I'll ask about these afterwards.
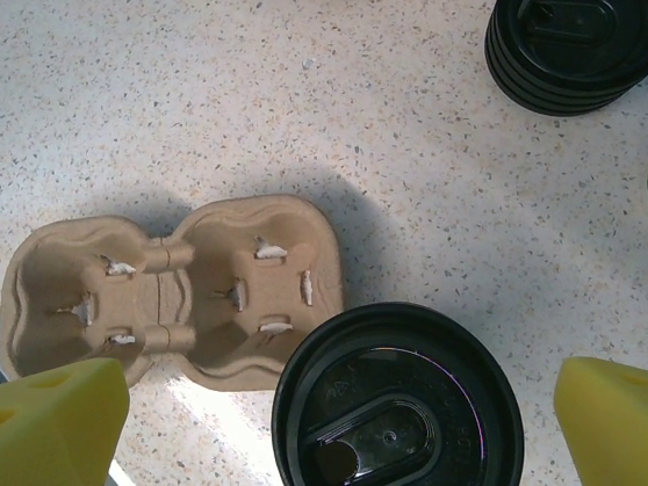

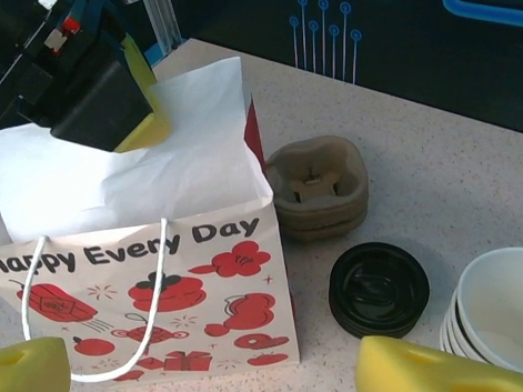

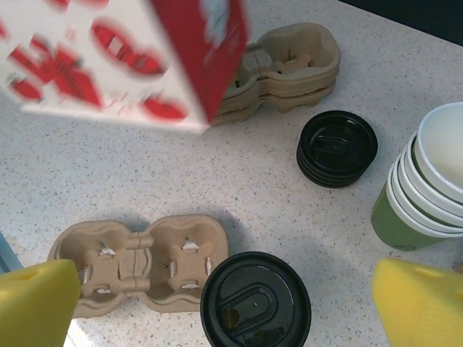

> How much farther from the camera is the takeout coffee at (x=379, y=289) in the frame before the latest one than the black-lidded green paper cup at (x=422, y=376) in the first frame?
27.9 cm.
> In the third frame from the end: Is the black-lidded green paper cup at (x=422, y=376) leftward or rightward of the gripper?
Right.
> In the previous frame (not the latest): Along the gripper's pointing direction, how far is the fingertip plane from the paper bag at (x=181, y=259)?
17.3 cm.
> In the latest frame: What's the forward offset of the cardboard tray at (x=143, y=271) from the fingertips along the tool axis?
18.3 cm.
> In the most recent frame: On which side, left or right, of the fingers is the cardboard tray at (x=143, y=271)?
Left.
